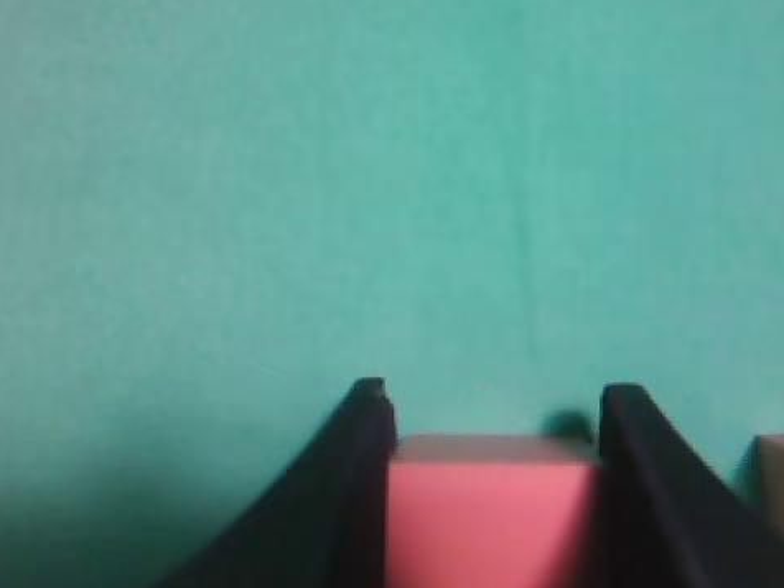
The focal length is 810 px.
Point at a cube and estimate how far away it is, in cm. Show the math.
Position in the image: (491, 513)
Opposite edges: (387, 531), (598, 531)
Apparent span = 598 - 387 = 211 px
Physical span ≈ 2.8 cm
Distance from the camera = focal length * physical span / apparent span = 810 * 2.8 / 211 = 10.7 cm
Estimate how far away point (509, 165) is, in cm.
14.3
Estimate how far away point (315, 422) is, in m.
0.137
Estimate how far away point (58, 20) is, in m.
0.143
